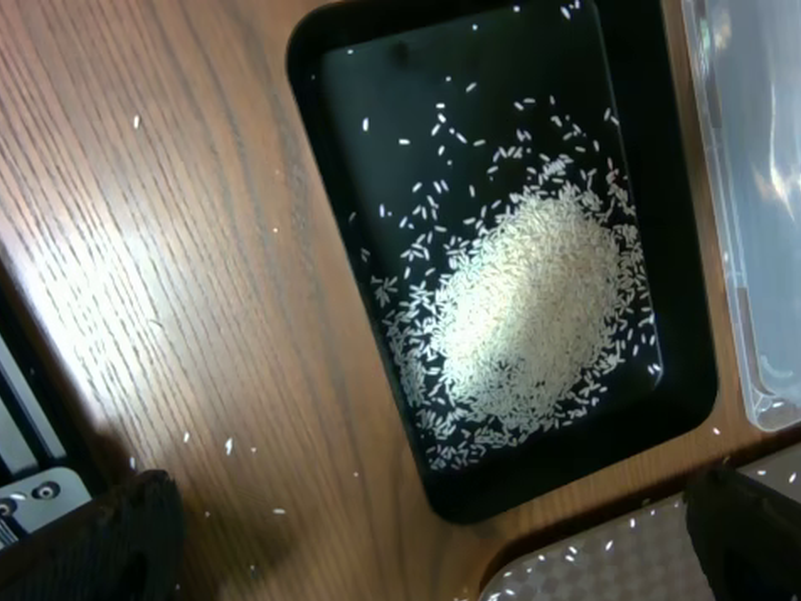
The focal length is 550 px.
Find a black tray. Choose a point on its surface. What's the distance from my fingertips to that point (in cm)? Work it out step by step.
Where the fingertips would meet: at (425, 498), depth ~ 9.5 cm
Black tray: at (379, 51), depth ~ 27.8 cm
Ahead = object depth - fingertip depth = 27.8 - 9.5 = 18.3 cm
Right of the fingertips ~ -2.5 cm
Down from the fingertips ~ -16.3 cm
Straight-line distance = sqrt(ahead**2 + right**2 + down**2) = sqrt(18.3**2 + (-2.5)**2 + (-16.3)**2) = 24.6 cm
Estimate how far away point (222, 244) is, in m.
0.283
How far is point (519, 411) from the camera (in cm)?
34.0
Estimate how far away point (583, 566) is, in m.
0.378
